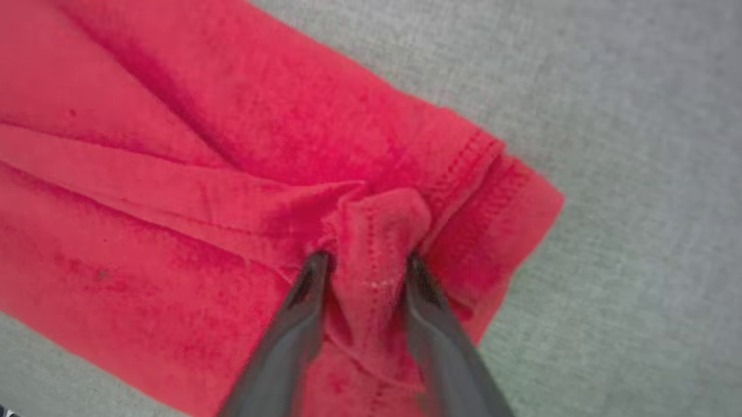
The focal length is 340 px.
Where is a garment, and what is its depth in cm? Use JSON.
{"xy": [128, 171], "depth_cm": 10.9}
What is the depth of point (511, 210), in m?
0.10
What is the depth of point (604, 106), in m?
0.10
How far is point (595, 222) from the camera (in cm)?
9.9
